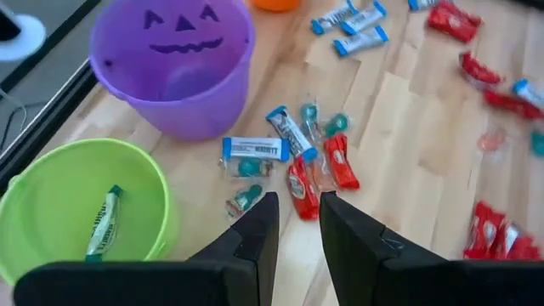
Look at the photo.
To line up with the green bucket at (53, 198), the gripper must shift left.
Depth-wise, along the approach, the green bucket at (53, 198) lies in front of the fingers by 16 centimeters.
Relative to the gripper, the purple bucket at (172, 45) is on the left.
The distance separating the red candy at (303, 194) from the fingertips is 26 centimeters.
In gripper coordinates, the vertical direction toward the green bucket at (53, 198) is down.
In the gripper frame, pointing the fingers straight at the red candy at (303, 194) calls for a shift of 3 centimeters to the right and 12 centimeters down.
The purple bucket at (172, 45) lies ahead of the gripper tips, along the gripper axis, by 33 centimeters.
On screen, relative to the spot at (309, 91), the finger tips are lower.
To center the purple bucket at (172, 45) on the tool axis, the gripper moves 16 centimeters to the left and 7 centimeters up.
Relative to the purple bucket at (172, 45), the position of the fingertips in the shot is lower.
